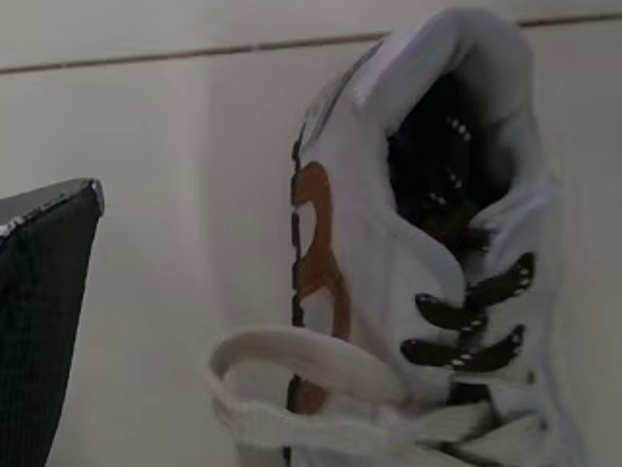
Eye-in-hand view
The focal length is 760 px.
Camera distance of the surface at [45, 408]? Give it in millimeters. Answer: 80 mm.
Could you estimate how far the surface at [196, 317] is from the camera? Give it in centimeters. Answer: 20.0 cm.
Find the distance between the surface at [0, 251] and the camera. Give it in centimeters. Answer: 7.3 cm.
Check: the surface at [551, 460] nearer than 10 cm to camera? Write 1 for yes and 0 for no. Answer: 0
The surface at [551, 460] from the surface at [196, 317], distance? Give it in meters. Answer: 0.090 m.
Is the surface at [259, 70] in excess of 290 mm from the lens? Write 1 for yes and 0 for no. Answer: 0
